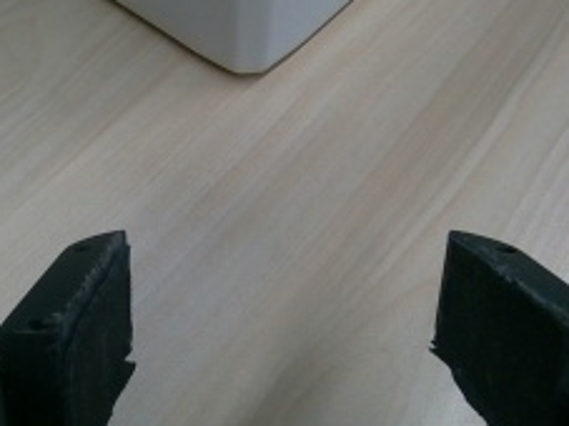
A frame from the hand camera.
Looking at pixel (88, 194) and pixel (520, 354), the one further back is pixel (88, 194).
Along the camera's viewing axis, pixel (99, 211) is 175 millimeters out.
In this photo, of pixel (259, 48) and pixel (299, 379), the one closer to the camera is pixel (299, 379).
